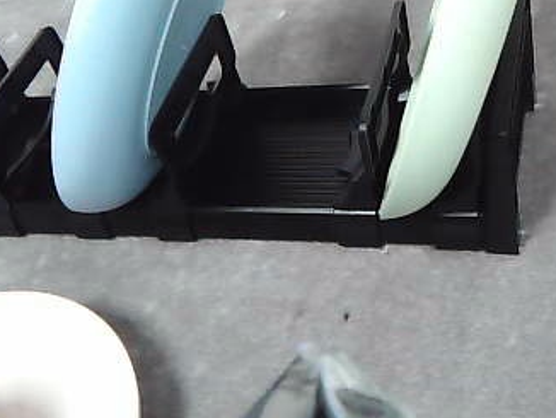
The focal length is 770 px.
From the camera, how far is the surface at x=391, y=174? A rough figure will do. 30 cm.
Is the surface at x=139, y=28 less than 60 cm away from where the picture was taken? Reply YES or NO. YES.
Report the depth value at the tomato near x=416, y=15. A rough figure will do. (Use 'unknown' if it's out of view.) unknown
